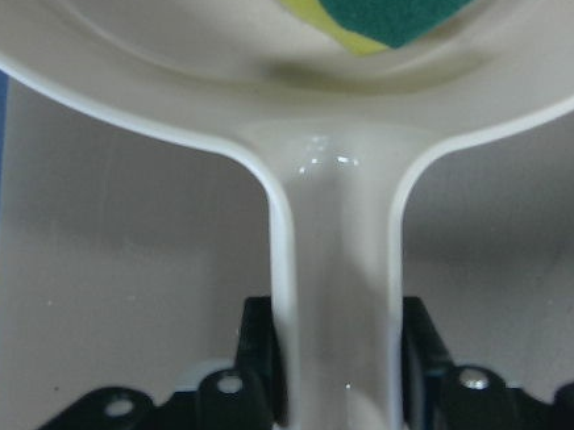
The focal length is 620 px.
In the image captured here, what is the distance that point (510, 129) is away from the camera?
0.450 feet

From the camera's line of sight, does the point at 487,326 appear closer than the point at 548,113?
No

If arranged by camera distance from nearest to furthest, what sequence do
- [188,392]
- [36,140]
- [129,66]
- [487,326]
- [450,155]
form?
[188,392], [129,66], [36,140], [450,155], [487,326]

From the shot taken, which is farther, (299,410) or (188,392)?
(299,410)

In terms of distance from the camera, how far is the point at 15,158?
19.4 centimetres

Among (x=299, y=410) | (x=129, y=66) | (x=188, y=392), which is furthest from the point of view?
(x=129, y=66)

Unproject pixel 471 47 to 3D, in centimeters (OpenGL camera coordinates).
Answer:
(5.7, 5.1, -18.6)

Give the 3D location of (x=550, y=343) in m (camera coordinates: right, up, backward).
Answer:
(0.103, -0.050, -0.242)

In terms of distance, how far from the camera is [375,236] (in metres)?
0.14

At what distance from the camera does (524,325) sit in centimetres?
23.8

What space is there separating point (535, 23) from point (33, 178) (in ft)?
0.53

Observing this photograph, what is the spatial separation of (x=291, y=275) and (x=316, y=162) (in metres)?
0.03

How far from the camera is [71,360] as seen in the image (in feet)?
0.71

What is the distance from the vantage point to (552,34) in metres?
0.17

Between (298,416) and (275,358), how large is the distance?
0.047ft

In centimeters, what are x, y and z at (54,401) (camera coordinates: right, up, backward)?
(-8.1, -6.5, -22.0)

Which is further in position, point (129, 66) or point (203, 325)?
point (203, 325)

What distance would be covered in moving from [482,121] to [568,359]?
145 mm

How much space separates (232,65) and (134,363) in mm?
110

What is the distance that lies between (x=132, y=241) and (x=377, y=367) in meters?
0.10

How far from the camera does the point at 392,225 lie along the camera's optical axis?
13.9 cm

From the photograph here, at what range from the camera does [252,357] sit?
0.13 m

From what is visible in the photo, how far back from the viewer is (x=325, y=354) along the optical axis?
0.459ft
